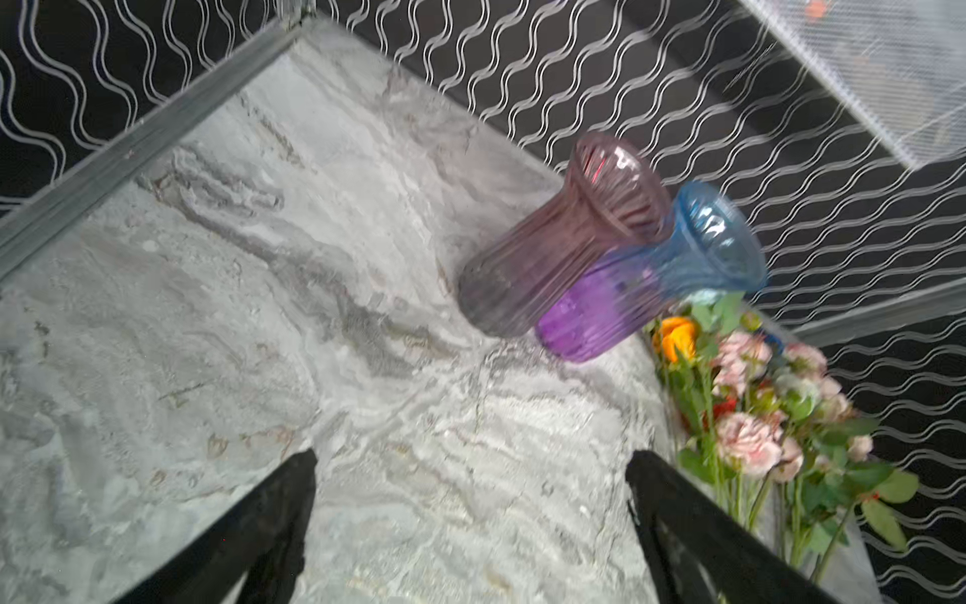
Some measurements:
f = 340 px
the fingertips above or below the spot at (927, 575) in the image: above
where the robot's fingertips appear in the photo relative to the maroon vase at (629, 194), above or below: below
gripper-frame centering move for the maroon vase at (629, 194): right 5 inches / up 1 inch
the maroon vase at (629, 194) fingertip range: 10 inches
